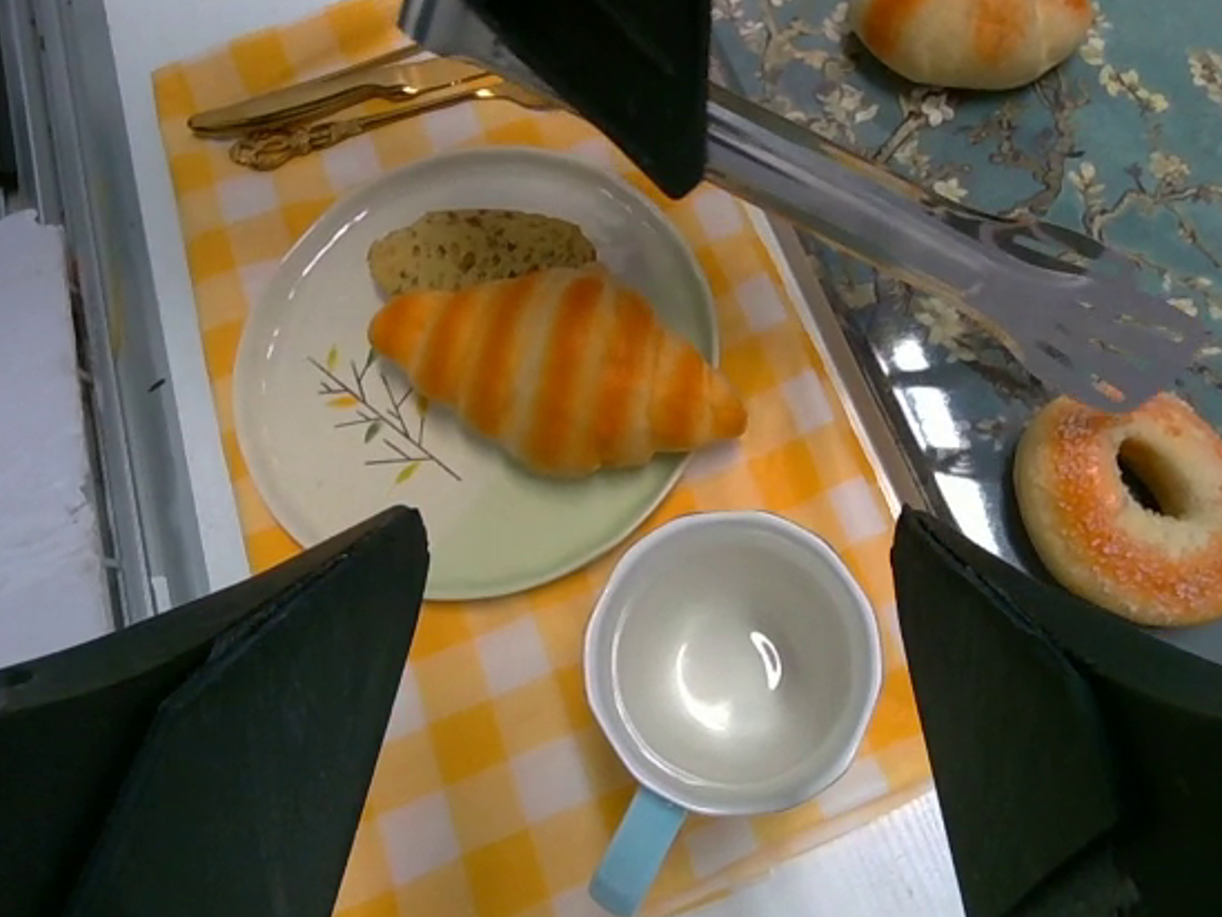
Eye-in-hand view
Q: hey, quick one: which side does the tray @ x=1216, y=132 need to scoot toward to be centred horizontally in the picture?
A: left
Q: Which horizontal direction in the frame leads the blue handle @ x=653, y=820 to the plate @ x=341, y=444?
A: left
Q: To put the tray @ x=1216, y=132 at the blue handle @ x=653, y=820, which way in the frame must it move? Answer with up or down.
A: down
